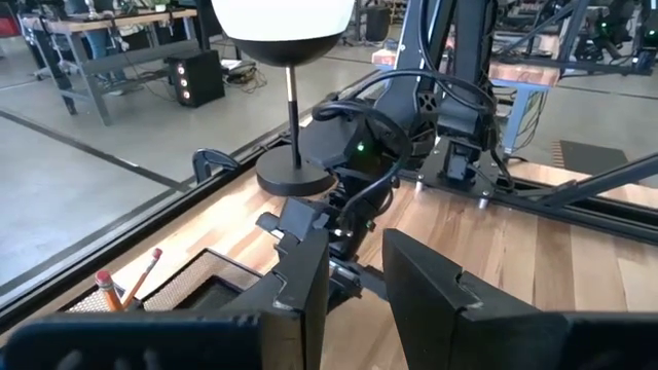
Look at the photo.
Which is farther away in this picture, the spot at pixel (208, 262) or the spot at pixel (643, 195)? The spot at pixel (643, 195).
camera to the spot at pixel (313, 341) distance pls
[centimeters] 7 cm.
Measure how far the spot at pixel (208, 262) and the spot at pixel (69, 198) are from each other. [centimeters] 226 cm.
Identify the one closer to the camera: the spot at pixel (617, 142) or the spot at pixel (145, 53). The spot at pixel (617, 142).
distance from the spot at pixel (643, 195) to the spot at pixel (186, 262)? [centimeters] 75 cm.
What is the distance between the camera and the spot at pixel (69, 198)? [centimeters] 214 cm.
